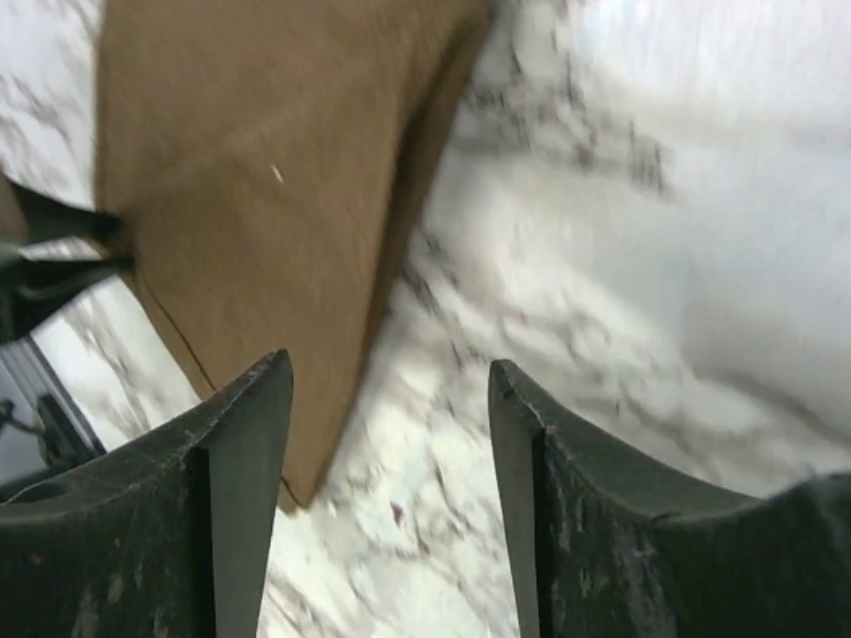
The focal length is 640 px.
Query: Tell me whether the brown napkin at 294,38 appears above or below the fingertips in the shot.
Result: above
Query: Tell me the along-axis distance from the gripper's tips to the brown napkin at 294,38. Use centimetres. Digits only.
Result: 14
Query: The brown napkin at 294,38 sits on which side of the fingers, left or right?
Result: left
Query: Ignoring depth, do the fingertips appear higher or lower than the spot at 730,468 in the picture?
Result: higher
